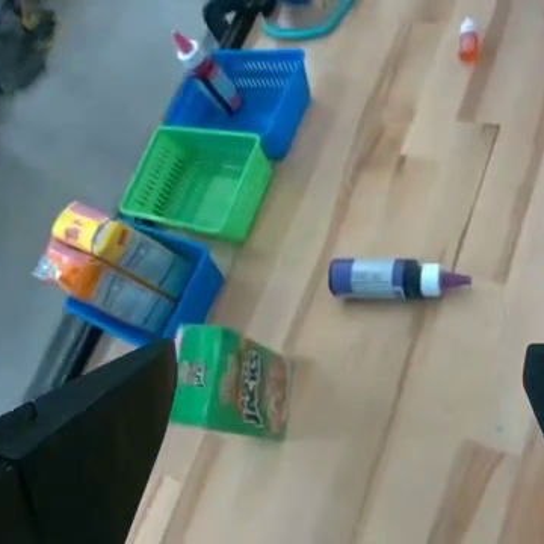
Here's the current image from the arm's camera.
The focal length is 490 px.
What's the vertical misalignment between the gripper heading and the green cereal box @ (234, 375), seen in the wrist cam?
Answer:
down 14 cm
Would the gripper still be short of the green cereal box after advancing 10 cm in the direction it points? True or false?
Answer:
true
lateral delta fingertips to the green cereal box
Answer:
left 7 cm
